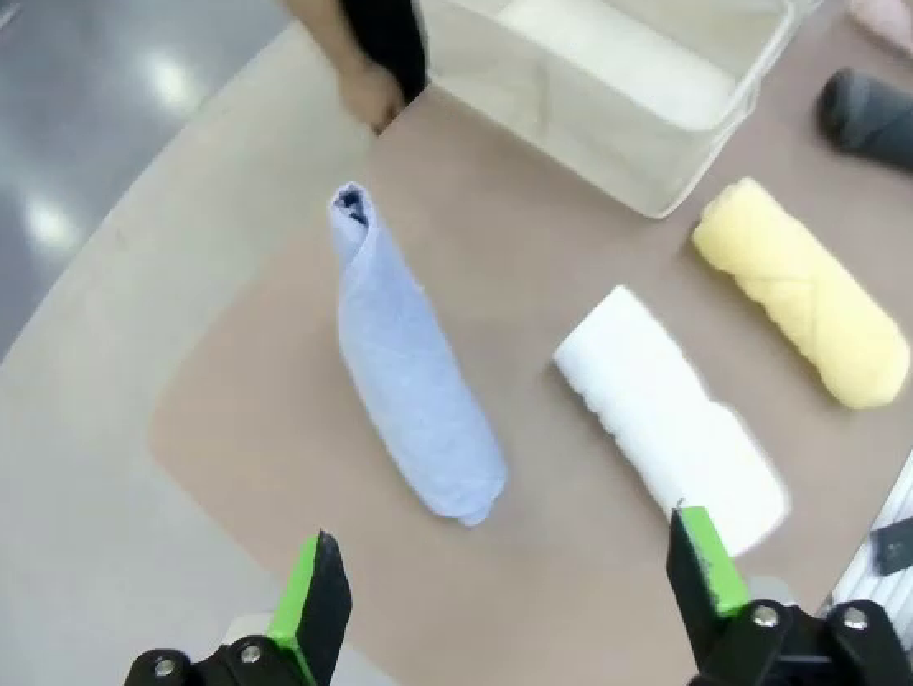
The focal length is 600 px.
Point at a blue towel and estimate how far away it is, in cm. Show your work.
Location: (435, 432)
Endpoints: (354, 382), (444, 338)
Span in pixels = √((444 − 354)² + (382 − 338)²) = 100 px
True span ≈ 6.7 cm
Distance = focal length × true span ÷ span in pixels = 600 × 6.7 ÷ 100 = 40.2 cm
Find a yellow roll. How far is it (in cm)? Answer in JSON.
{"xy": [747, 234], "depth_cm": 42.7}
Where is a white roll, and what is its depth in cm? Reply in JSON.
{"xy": [692, 451], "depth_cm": 39.5}
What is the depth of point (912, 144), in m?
0.449
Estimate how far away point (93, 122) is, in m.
1.700
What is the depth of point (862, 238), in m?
0.485
